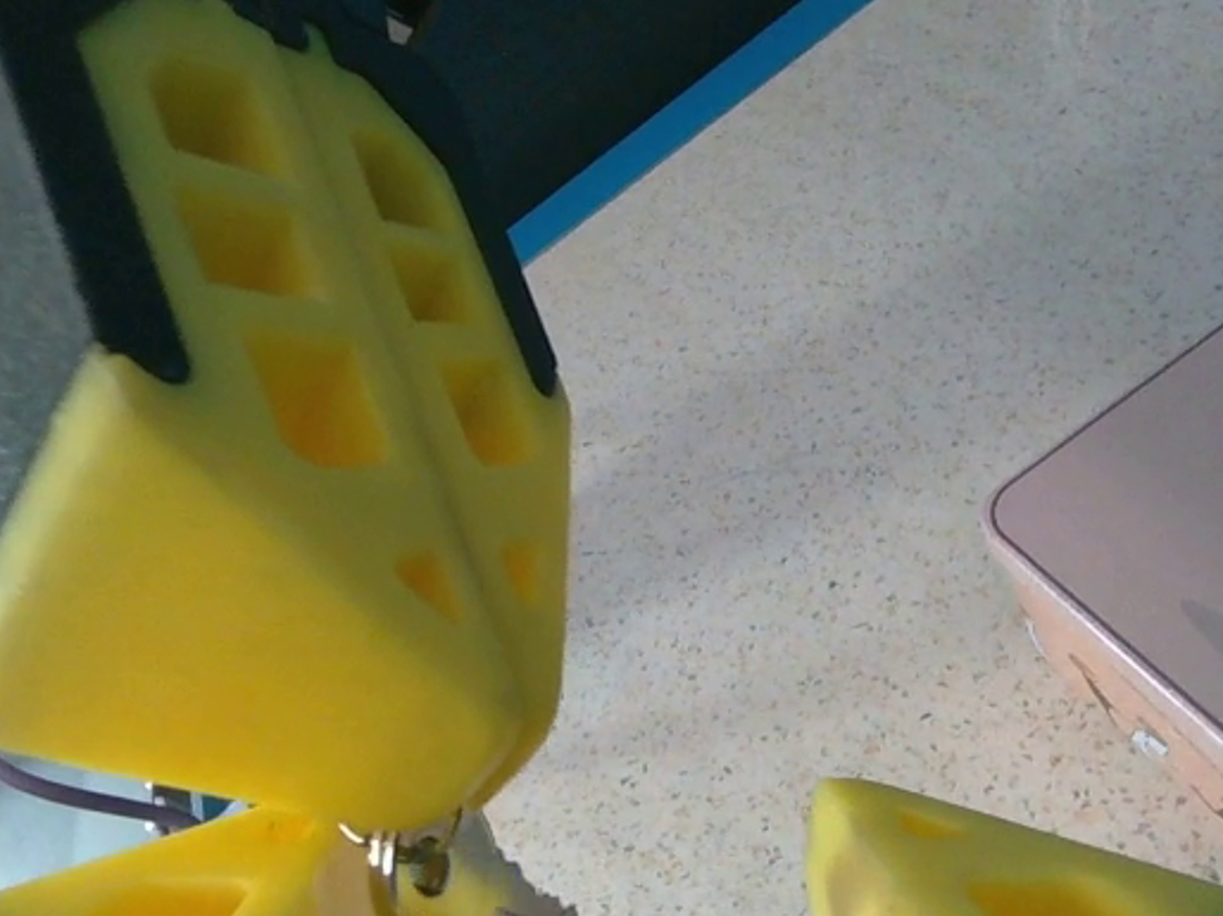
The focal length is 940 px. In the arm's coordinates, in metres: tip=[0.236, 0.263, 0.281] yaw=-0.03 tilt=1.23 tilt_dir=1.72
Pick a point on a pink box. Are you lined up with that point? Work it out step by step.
Pink box: pixel (1198, 517)
Going straight down, the gripper lands at: (595, 824)
Gap right in the image ≈ 0.102 m
Gap up in the image ≈ 0.131 m
Image right, in the arm's axes = (cos(yaw), sin(yaw)) = (cos(-0.03), sin(-0.03)) = (1.000, -0.030)
Image up, in the arm's axes = (-sin(yaw), cos(yaw)) = (0.030, 1.000)
Move = gap right × image right + gap up × image up = 0.102 × (1.000, -0.030) + 0.131 × (0.030, 1.000) = (0.106, 0.128) m
New position = tip + move = (0.236, 0.263) + (0.106, 0.128) = (0.342, 0.391) m
Length of the move = √(0.106² + 0.128²) = 0.166 m
Lined up (within 0.02 m)? 0.166 ≥ 0.02, so no
